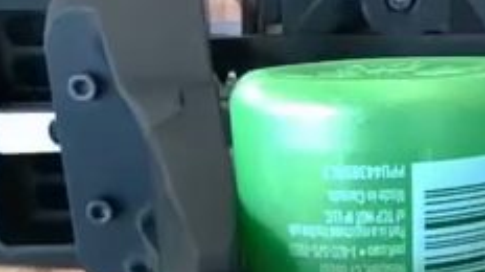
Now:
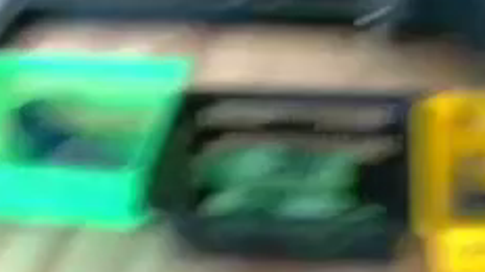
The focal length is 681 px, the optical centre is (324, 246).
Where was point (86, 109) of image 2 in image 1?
out of view
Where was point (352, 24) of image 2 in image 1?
hidden
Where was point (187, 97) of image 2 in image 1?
out of view
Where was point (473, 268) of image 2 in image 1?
out of view
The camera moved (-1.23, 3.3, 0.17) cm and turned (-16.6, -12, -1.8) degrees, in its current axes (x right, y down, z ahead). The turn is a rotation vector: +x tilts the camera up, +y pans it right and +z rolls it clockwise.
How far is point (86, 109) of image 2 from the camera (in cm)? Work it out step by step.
Match in image 1: out of view, so can't triangulate
Depth ≈ 47.2 cm
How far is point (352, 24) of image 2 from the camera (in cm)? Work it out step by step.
Match in image 1: hidden, so can't triangulate
Depth ≈ 56.4 cm
